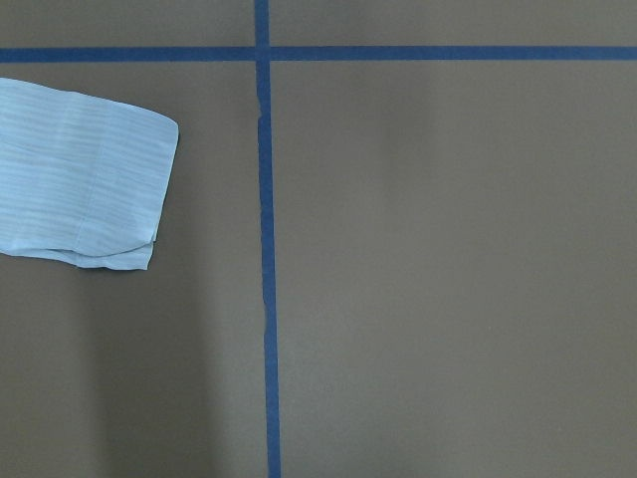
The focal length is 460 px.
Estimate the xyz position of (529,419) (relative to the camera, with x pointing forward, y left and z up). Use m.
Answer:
(0.368, -0.167, -0.146)

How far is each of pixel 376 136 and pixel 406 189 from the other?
0.147ft

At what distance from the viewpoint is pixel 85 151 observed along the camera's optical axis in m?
0.324

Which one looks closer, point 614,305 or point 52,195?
point 52,195

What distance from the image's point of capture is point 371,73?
1.093 feet

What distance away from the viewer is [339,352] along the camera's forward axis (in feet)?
1.155

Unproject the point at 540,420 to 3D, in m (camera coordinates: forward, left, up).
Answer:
(0.369, -0.177, -0.147)

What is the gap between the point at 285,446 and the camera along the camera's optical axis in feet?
1.166

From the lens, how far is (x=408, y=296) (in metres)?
0.351

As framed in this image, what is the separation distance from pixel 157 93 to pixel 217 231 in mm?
106

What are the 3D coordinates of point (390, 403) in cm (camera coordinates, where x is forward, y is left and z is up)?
(35.9, -5.5, -13.0)

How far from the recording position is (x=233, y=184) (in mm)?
335

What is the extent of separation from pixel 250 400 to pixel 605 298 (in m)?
0.289

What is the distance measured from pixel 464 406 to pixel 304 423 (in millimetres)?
127

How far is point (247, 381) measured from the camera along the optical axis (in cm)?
35.0

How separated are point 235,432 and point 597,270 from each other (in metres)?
0.308

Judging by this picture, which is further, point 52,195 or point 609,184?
point 609,184

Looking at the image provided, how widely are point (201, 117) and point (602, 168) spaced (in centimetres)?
30.3

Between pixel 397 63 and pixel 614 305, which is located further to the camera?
pixel 614 305

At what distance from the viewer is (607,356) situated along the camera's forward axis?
36.7cm

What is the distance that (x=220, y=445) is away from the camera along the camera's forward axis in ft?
1.157
